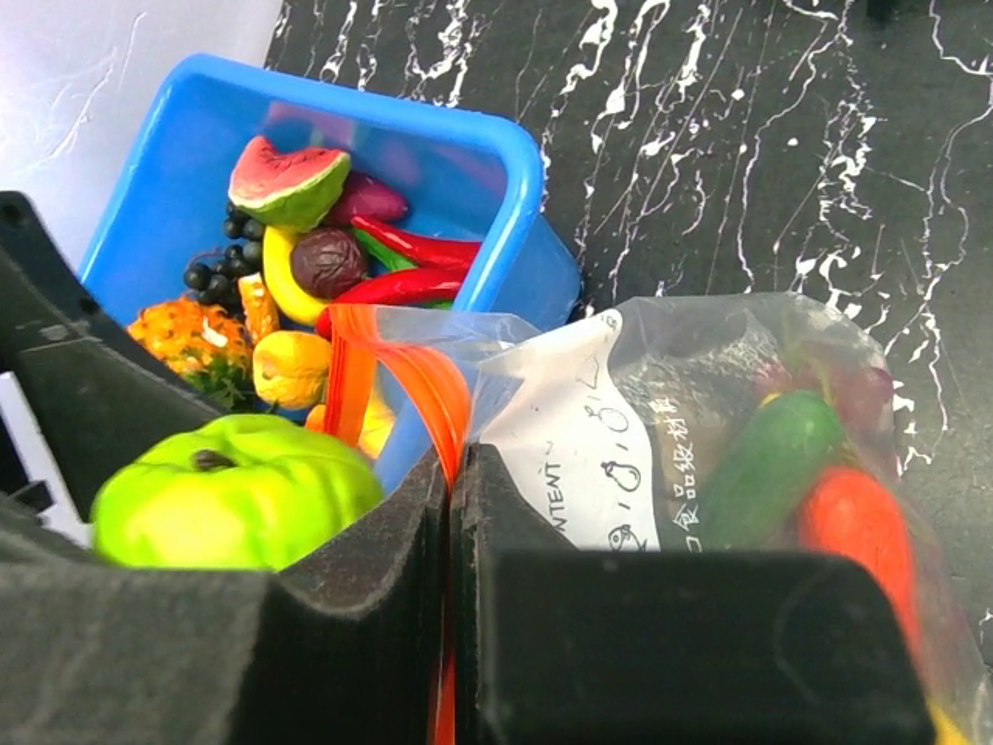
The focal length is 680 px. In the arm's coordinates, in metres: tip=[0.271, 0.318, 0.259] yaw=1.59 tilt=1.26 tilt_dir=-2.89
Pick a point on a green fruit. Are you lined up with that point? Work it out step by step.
Green fruit: at (242, 492)
Going straight down, the gripper lands at: (746, 529)
Error right in the picture: about -0.032 m
Error up in the picture: about -0.008 m, after correcting for the viewing angle (in raw pixels, the point is above the landing spot)
Picture right, in the arm's axes = (cos(yaw), sin(yaw)) = (cos(1.59), sin(1.59)) = (-0.019, 1.000)
Picture up, in the arm's axes = (-sin(yaw), cos(yaw)) = (-1.000, -0.019)
Move = error right * picture right + error up * picture up = -0.032 * (-0.019, 1.000) + (-0.008) * (-1.000, -0.019) = (0.009, -0.032) m
Goal = tip + move = (0.271, 0.318) + (0.009, -0.032) = (0.280, 0.286) m
Length of the move = sqrt(0.009^2 + (-0.032)^2) = 0.033 m
Lined up (within 0.02 m)? 0.033 >= 0.02, so no
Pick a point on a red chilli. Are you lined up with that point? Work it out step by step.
Red chilli: at (435, 252)
Going straight down, the gripper lands at: (746, 529)
Error right in the picture: about -0.172 m
Error up in the picture: about 0.194 m
Picture right, in the arm's axes = (cos(yaw), sin(yaw)) = (cos(1.59), sin(1.59)) = (-0.019, 1.000)
Picture up, in the arm's axes = (-sin(yaw), cos(yaw)) = (-1.000, -0.019)
Move = error right * picture right + error up * picture up = -0.172 * (-0.019, 1.000) + 0.194 * (-1.000, -0.019) = (-0.191, -0.176) m
Goal = tip + move = (0.271, 0.318) + (-0.191, -0.176) = (0.080, 0.142) m
Length of the move = sqrt((-0.191)^2 + (-0.176)^2) = 0.260 m
Lined up (within 0.02 m)? 0.260 >= 0.02, so no
